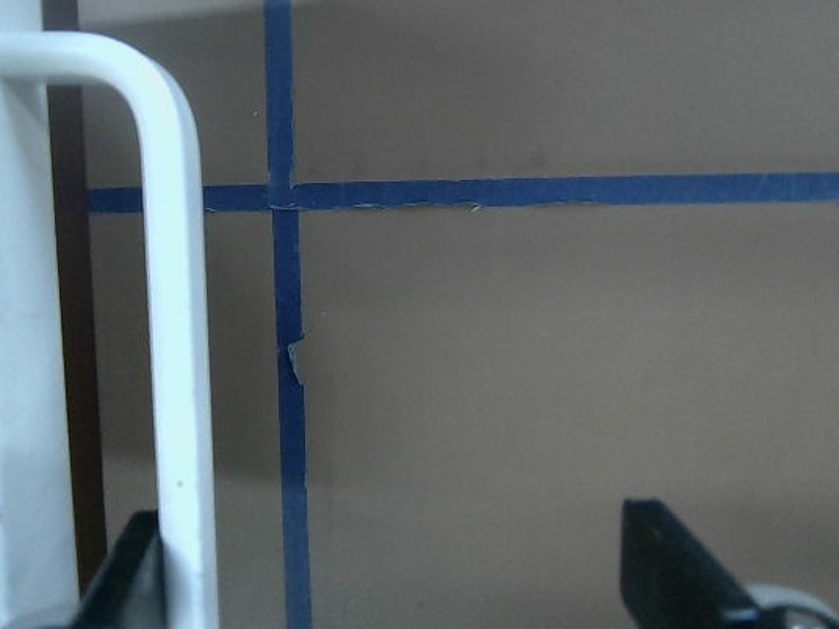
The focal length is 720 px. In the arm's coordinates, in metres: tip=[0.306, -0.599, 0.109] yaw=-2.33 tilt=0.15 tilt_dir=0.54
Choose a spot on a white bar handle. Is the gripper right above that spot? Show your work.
White bar handle: at (5, 57)
Where the gripper would land: (417, 396)
Gap right in the picture ≈ -0.072 m
Gap up in the picture ≈ 0.099 m
Picture right, in the arm's axes = (cos(yaw), sin(yaw)) = (cos(-2.33), sin(-2.33)) = (-0.688, -0.725)
Picture up, in the arm's axes = (-sin(yaw), cos(yaw)) = (0.725, -0.688)
Move = gap right × picture right + gap up × picture up = -0.072 × (-0.688, -0.725) + 0.099 × (0.725, -0.688) = (0.121, -0.016) m
Goal = tip + move = (0.306, -0.599) + (0.121, -0.016) = (0.427, -0.615) m
Length of the move = √(0.121² + (-0.016)²) = 0.122 m
Lined up (within 0.02 m)? 0.122 ≥ 0.02, so no
